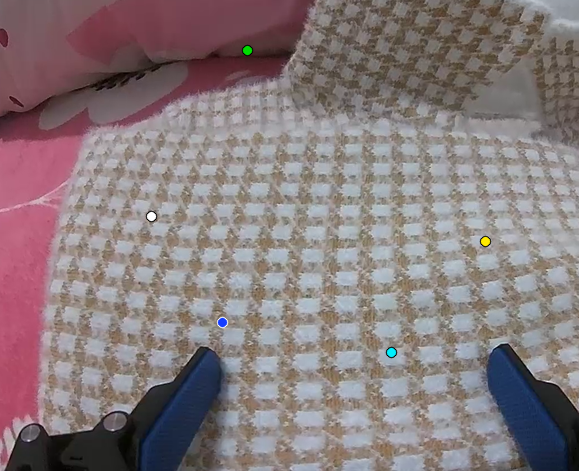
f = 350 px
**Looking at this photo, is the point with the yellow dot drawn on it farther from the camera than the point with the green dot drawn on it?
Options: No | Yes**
No

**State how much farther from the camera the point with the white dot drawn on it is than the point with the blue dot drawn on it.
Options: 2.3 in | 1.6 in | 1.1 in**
1.1 in

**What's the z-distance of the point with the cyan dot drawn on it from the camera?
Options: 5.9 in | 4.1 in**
4.1 in

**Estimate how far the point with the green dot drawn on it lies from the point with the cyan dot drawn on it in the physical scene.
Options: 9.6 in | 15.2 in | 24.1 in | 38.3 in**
9.6 in

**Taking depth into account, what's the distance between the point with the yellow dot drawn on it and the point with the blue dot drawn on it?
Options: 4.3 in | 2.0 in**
4.3 in

